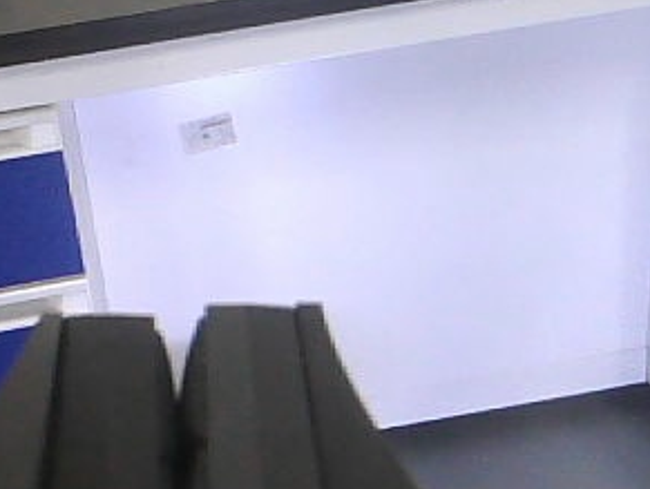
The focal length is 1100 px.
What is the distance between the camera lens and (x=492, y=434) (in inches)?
56.49

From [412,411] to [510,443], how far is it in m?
0.12

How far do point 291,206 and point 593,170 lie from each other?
356 millimetres

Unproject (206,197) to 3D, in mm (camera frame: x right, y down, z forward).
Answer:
(-130, -50, 1225)

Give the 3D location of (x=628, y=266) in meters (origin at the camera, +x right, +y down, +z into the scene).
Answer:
(0.364, 0.023, 1.417)

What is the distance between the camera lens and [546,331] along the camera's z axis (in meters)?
1.43

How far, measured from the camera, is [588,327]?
144.8cm

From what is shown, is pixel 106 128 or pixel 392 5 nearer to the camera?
pixel 392 5

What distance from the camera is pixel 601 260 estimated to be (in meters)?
1.40

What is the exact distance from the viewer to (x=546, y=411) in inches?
57.73

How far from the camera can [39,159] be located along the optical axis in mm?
773

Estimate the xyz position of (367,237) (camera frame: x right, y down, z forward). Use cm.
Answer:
(4.9, -0.8, 130.2)

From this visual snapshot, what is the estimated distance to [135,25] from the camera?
0.72 m

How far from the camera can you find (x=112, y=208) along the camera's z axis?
3.953 feet

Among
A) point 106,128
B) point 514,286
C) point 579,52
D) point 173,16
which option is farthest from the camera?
point 514,286

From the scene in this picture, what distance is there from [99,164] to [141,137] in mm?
55

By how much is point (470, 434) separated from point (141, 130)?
575 millimetres

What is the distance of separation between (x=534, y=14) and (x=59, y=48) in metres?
0.34

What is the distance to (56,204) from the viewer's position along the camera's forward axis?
795mm

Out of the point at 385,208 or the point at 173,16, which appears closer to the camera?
the point at 173,16

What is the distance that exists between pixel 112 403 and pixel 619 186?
51.43 inches

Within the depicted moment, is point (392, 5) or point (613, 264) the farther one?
point (613, 264)

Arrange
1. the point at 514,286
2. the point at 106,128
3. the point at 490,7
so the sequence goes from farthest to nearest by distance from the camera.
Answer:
1. the point at 514,286
2. the point at 106,128
3. the point at 490,7
